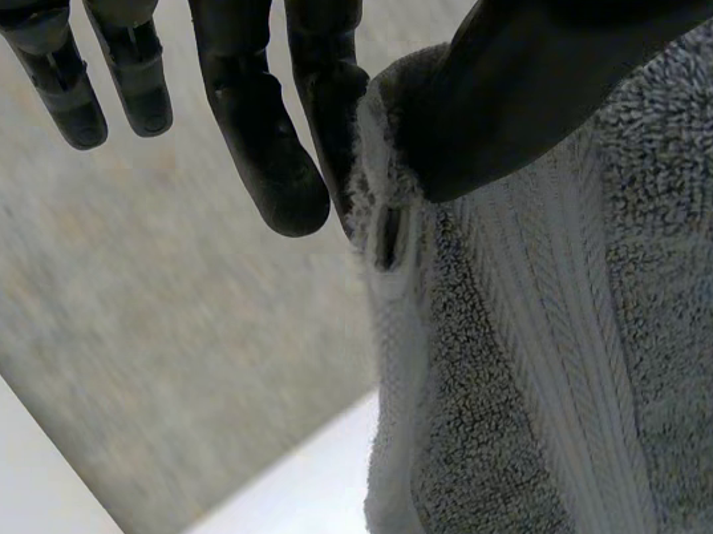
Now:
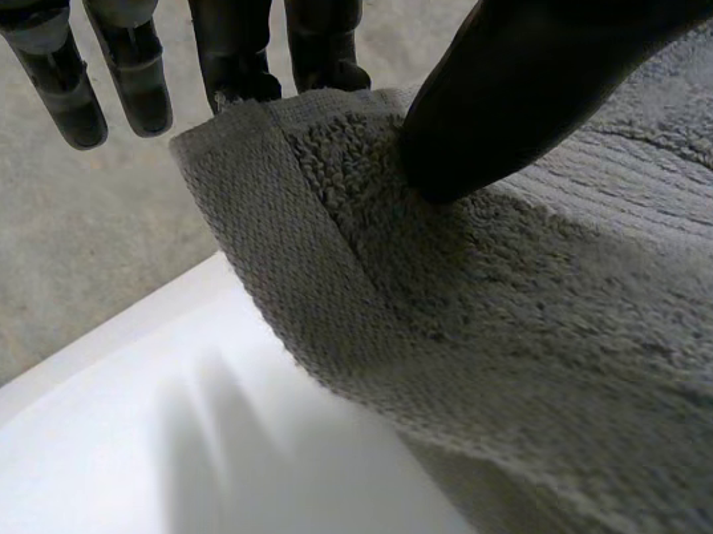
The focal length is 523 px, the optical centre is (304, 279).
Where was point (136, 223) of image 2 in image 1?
[275, 401]
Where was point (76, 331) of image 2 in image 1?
[235, 487]
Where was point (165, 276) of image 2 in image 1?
[298, 440]
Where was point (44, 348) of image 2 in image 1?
[212, 502]
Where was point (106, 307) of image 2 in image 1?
[256, 467]
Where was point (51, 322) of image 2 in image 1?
[216, 481]
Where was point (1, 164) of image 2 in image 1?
[182, 368]
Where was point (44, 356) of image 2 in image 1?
[212, 508]
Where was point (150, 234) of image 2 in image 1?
[286, 408]
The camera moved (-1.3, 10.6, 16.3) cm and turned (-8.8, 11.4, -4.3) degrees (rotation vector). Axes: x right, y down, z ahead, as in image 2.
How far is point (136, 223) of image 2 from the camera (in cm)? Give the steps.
Same point in image 1: (275, 401)
Lens distortion: small
Corrected for the turn = (275, 401) rotated by (8.8, -11.4, 4.3) degrees = (164, 315)
Disparity in y = 315 - 223 = 92 px
Pixels from centre = 315 - 279 = 36 px
Depth = (focal length * move down - pixels from centre * move ahead) / disparity = (523 * 10.6 - 36 * 16.3) / 92 = (5543.8 - 586.8) / 92 = 4957 / 92 = 53.9 cm
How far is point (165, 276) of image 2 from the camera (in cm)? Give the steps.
Same point in image 1: (298, 440)
Lens distortion: small
Corrected for the turn = (298, 440) rotated by (8.8, -11.4, 4.3) degrees = (185, 353)
Disparity in y = 353 - 276 = 77 px
Pixels from centre = 353 - 279 = 74 px
Depth = (focal length * move down - pixels from centre * move ahead) / disparity = (523 * 10.6 - 74 * 16.3) / 77 = (5543.8 - 1206.2) / 77 = 4337.6 / 77 = 56.3 cm
